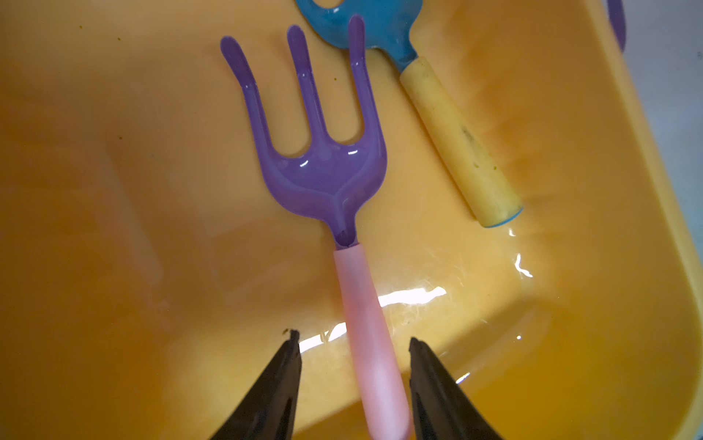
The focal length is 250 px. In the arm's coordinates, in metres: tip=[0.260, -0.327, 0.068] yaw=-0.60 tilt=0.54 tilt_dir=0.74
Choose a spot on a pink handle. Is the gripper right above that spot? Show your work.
Pink handle: at (377, 370)
Spot straight below the gripper: (341, 317)
Gap right in the image: about 0.017 m
Gap up in the image: about -0.023 m
Image right, in the arm's axes = (cos(yaw), sin(yaw)) = (cos(-0.60), sin(-0.60)) = (0.825, -0.565)
Image up, in the arm's axes = (-sin(yaw), cos(yaw)) = (0.565, 0.825)
Move = gap right * image right + gap up * image up = 0.017 * (0.825, -0.565) + (-0.023) * (0.565, 0.825) = (0.001, -0.029) m
New position = tip + move = (0.260, -0.327) + (0.001, -0.029) = (0.261, -0.356) m
Distance to move = sqrt(0.001^2 + (-0.029)^2) = 0.029 m
Lined up (within 0.02 m)? 0.029 >= 0.02, so no
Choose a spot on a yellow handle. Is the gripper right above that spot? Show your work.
Yellow handle: at (491, 197)
Spot straight below the gripper: (341, 317)
Gap right in the image: about 0.086 m
Gap up in the image: about 0.062 m
Image right, in the arm's axes = (cos(yaw), sin(yaw)) = (cos(-0.60), sin(-0.60)) = (0.825, -0.565)
Image up, in the arm's axes = (-sin(yaw), cos(yaw)) = (0.565, 0.825)
Move = gap right * image right + gap up * image up = 0.086 * (0.825, -0.565) + 0.062 * (0.565, 0.825) = (0.106, 0.003) m
New position = tip + move = (0.260, -0.327) + (0.106, 0.003) = (0.366, -0.324) m
Distance to move = sqrt(0.106^2 + 0.003^2) = 0.106 m
Lined up (within 0.02 m)? 0.106 >= 0.02, so no
